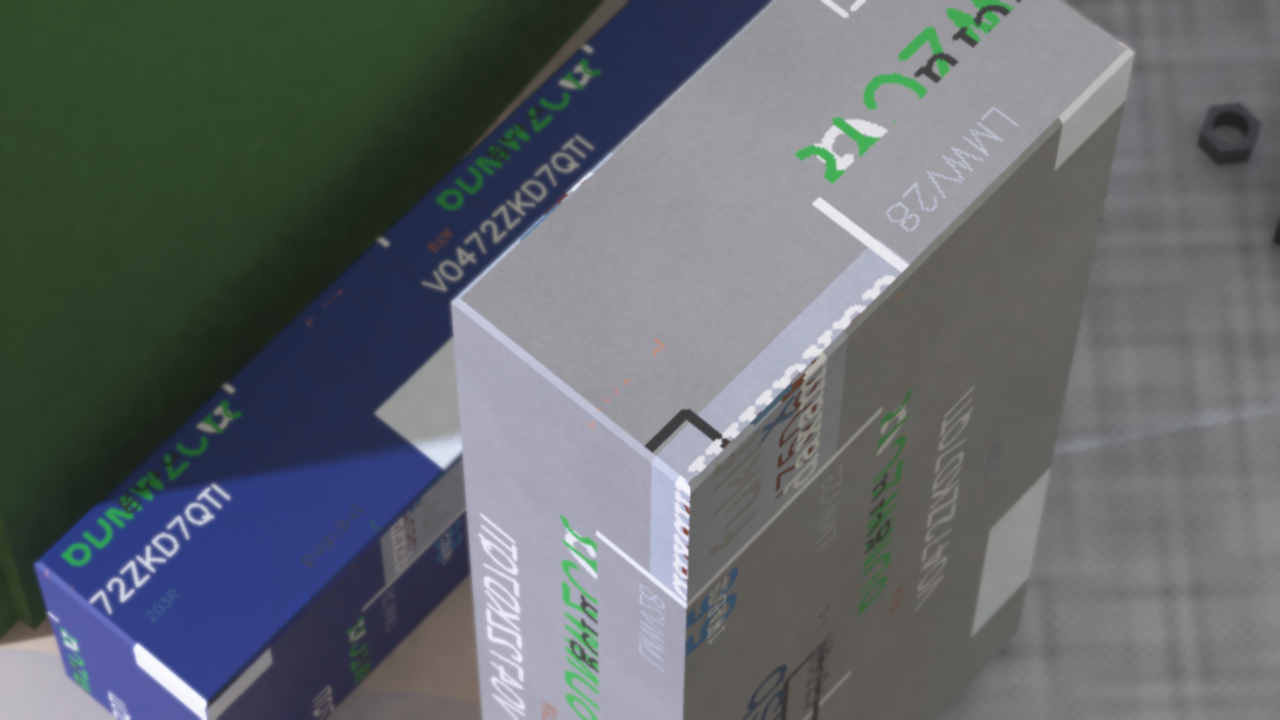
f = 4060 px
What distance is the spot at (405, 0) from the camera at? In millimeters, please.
660 mm
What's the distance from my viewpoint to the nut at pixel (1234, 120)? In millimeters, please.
724 mm
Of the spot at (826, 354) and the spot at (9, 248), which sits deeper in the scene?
the spot at (9, 248)
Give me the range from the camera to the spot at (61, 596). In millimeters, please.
636 mm
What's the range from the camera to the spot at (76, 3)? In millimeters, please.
564 mm
